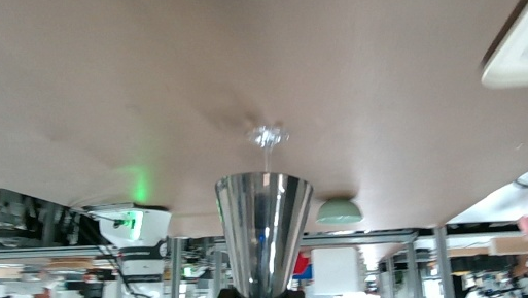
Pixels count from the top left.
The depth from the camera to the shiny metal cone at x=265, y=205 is 13.8 cm.
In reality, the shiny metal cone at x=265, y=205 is 2.7 cm wide.
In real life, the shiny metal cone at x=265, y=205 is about 4.4 cm long.
